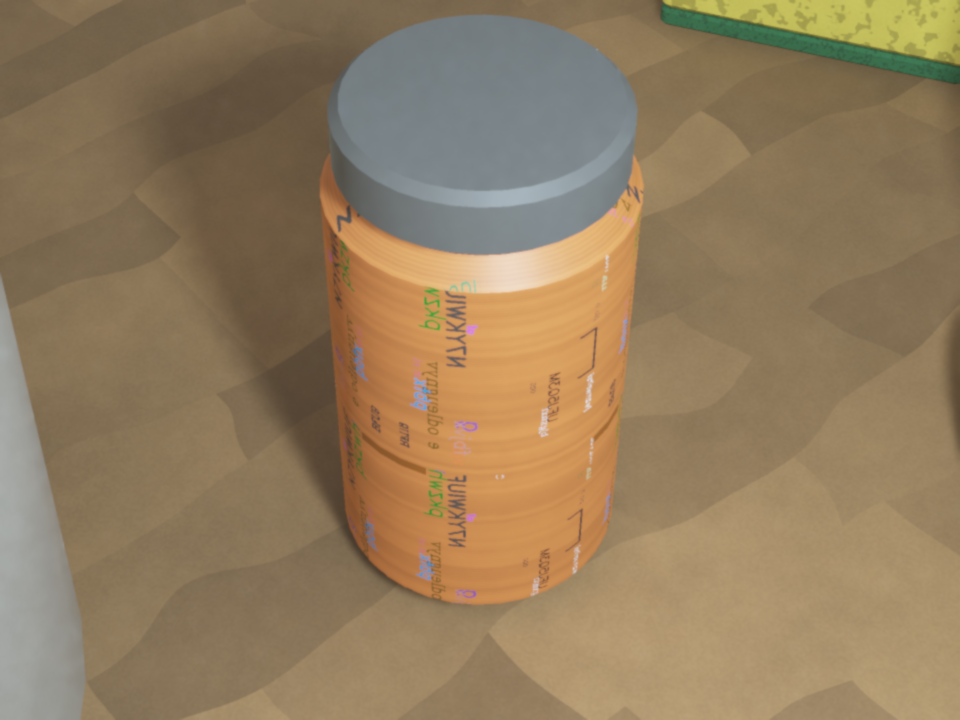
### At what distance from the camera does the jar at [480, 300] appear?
I'd estimate 30.0 cm.

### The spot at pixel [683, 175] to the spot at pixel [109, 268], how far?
The distance is about 16.4 cm.

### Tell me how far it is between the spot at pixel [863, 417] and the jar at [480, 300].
The distance is about 15.1 cm.

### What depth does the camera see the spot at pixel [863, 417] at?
I'd estimate 41.4 cm.

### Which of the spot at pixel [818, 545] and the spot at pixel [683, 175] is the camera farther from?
The spot at pixel [683, 175] is further away.

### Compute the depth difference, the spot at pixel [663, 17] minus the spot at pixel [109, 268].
That's about 8.0 cm.

